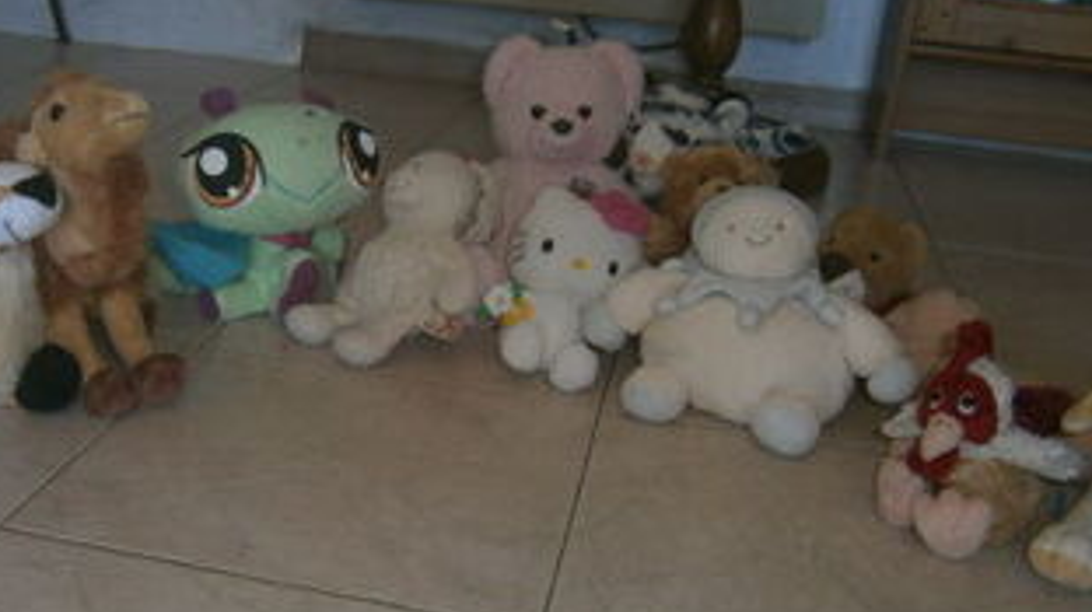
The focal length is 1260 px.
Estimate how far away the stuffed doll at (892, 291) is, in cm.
112.9
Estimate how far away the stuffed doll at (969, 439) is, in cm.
86.8
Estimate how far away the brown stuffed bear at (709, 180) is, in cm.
121.5
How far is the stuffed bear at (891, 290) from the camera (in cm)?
112.9
